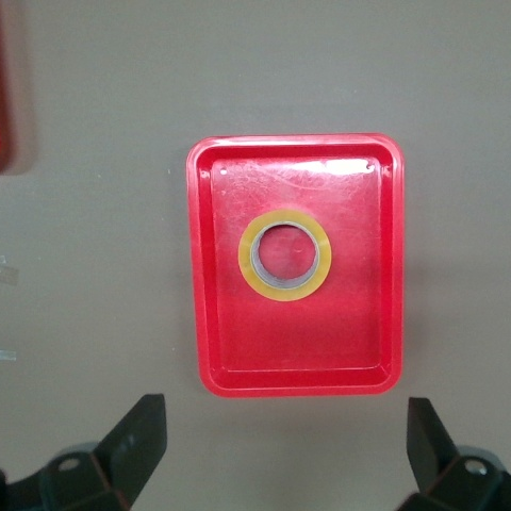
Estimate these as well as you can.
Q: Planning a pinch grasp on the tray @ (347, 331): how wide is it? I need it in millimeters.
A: 266 mm
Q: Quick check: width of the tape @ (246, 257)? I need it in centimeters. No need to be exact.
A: 11 cm
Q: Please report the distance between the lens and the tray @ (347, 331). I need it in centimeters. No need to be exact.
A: 56 cm
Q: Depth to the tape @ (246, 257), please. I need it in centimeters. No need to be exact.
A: 49 cm
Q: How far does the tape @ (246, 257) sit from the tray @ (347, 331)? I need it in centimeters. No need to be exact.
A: 17 cm
